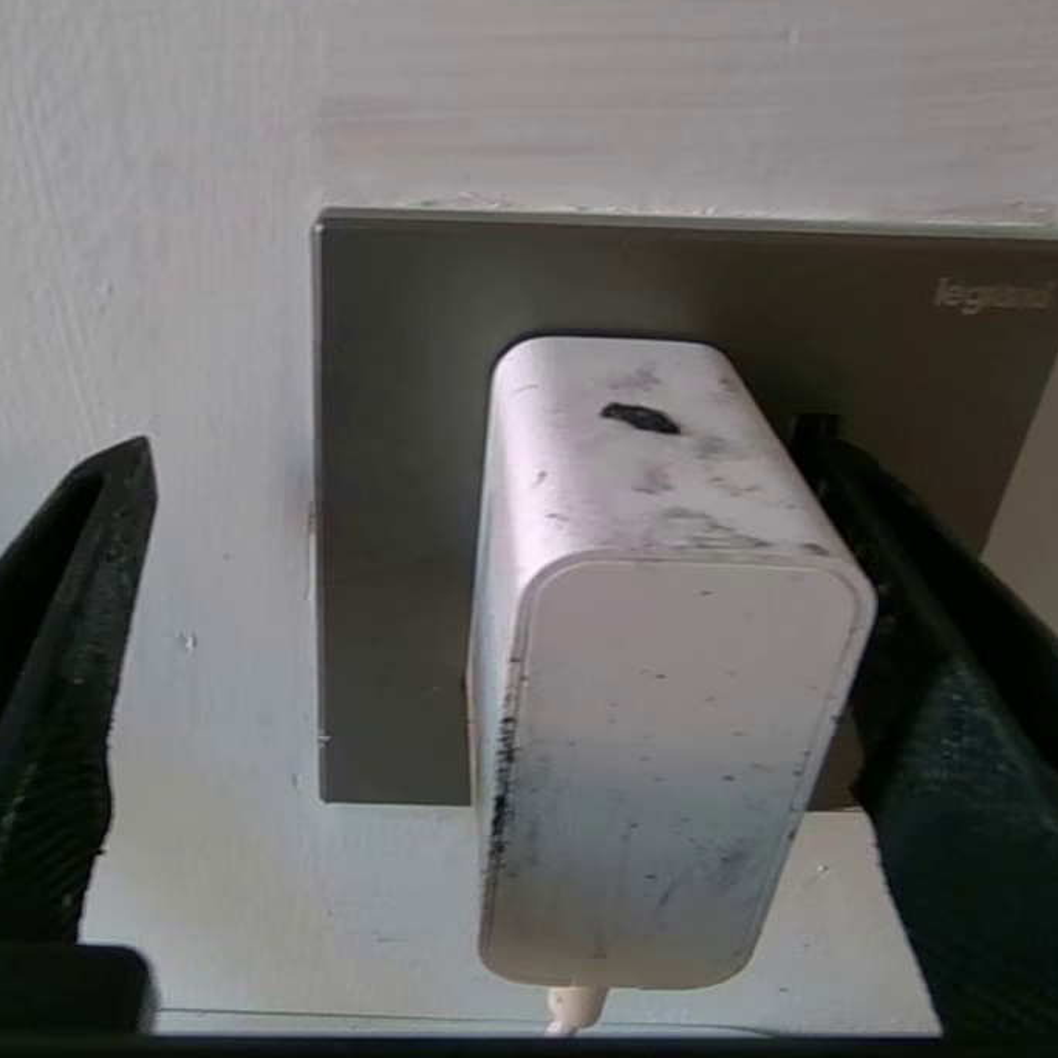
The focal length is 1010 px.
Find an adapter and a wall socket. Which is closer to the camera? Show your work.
Adapter: at (656, 639), depth ≈ 8.6 cm
Wall socket: at (398, 407), depth ≈ 12.3 cm
Compare the depths: 8.6 < 12.3
Closer to the camera: adapter
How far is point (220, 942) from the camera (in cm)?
18.5
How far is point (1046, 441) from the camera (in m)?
0.133
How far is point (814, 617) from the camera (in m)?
0.084
